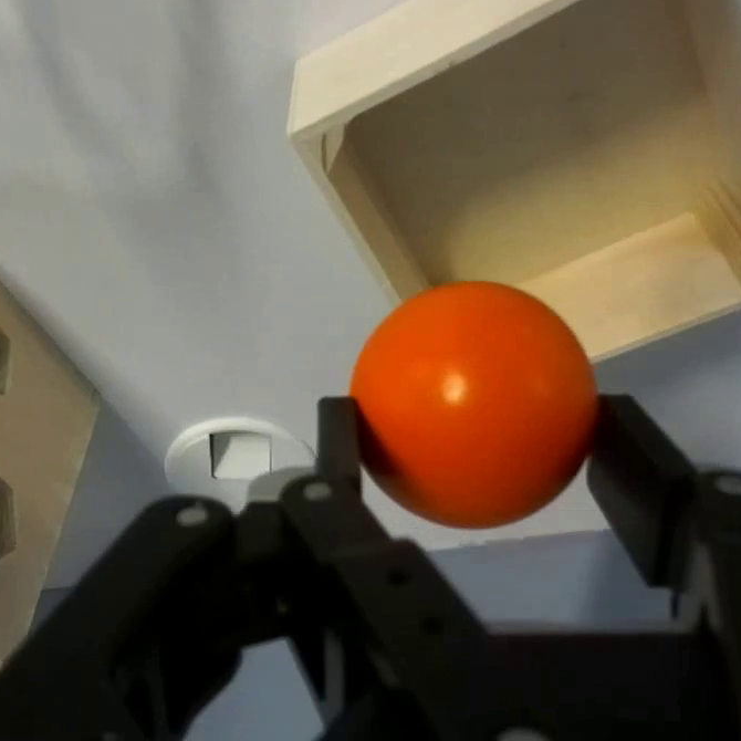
Would the orange ball go between two walls 8.3 centimeters apart? Write 1 for yes and 0 for no. -> 1
camera to the orange ball distance pls
Report lengths in cm. -> 15.1 centimeters
